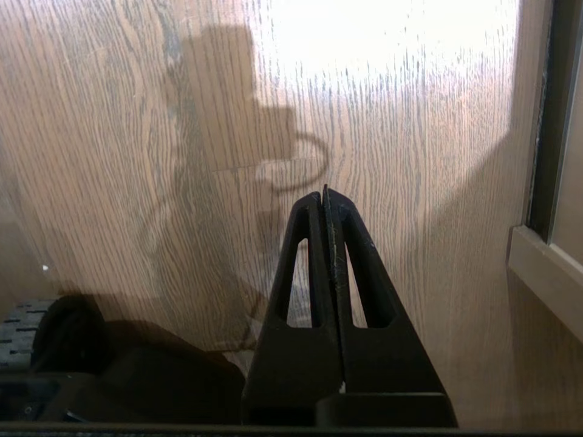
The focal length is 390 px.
What is the depth value of pixel (492, 391)? A rough figure will do.
Answer: about 616 mm
Let me know the depth of pixel (65, 42). A rough figure will do.
Answer: about 399 mm
How far away does pixel (91, 180) sit from the point where this was shot? A rough figure will do.
Answer: about 458 mm
Is distance camera to pixel (384, 44) smaller than 270 mm? True or false?
Answer: false
